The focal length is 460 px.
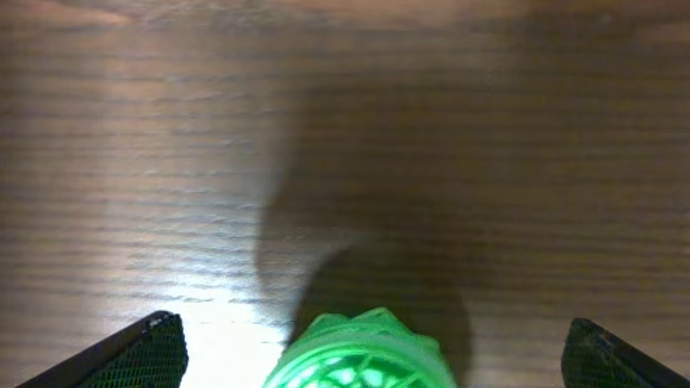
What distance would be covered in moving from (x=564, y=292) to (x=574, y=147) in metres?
0.04

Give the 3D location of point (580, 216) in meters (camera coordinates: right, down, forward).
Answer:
(0.064, 0.006, 0.121)

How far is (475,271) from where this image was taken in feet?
0.41

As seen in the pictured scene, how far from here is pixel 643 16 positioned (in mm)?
115

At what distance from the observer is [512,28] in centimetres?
11.9

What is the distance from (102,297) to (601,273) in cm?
14.1

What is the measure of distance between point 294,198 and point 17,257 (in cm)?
8.3

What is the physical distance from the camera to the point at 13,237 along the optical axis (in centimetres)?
13.5

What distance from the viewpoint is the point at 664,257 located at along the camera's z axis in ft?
0.39

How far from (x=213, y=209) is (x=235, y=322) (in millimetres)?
33

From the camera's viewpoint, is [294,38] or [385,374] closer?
[385,374]

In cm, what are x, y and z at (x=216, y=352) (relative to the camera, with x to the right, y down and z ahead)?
(-3.7, 4.5, 13.2)

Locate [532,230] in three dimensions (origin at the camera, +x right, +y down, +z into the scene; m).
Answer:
(0.052, 0.010, 0.122)

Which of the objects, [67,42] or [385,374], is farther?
[67,42]

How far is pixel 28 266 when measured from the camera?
0.444 ft

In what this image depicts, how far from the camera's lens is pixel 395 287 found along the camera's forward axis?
4.98 inches

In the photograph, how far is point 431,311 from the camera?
0.13 m

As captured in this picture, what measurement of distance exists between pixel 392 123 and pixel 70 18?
9.5 centimetres

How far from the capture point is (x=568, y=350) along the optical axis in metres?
0.09

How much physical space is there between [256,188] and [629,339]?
0.366 feet
